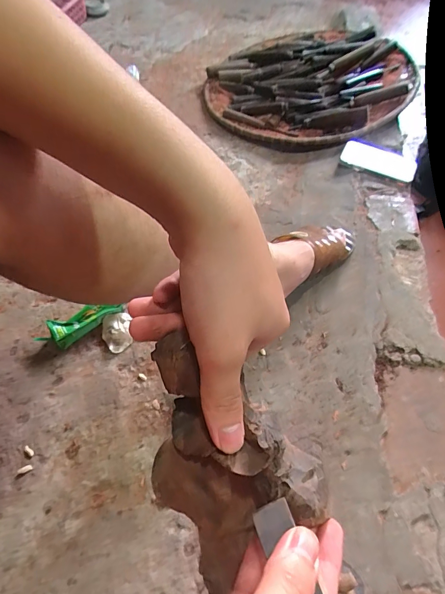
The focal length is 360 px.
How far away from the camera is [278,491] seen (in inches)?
7.94

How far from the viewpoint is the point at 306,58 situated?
876 mm

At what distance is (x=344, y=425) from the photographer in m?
0.467

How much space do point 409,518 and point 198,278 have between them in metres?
0.410

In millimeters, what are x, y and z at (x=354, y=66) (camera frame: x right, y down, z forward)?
(302, -527, 829)

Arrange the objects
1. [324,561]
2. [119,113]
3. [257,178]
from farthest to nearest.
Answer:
[257,178], [324,561], [119,113]

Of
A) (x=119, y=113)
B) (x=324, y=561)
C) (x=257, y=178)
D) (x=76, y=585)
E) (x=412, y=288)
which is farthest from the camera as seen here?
(x=257, y=178)

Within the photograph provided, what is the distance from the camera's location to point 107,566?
1.351ft

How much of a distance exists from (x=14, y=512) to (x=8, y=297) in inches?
12.75

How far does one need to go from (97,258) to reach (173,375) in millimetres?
129

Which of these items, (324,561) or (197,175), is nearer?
(197,175)

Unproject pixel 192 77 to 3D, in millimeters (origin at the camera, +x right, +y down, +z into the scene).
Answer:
(-82, -599, 989)

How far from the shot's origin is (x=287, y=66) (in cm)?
86.1

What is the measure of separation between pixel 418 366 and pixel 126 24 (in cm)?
133.1

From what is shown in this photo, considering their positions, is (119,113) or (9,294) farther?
(9,294)

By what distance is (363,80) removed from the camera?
0.799 meters

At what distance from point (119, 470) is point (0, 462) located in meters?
0.157

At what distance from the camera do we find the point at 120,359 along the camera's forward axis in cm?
55.0

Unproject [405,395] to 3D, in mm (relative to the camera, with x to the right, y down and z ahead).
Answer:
(245, 132, 483)

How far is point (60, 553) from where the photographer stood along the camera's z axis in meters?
0.419

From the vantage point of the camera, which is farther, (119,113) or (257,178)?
(257,178)

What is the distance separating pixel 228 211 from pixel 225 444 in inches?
4.84

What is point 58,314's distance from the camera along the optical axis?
0.588 m
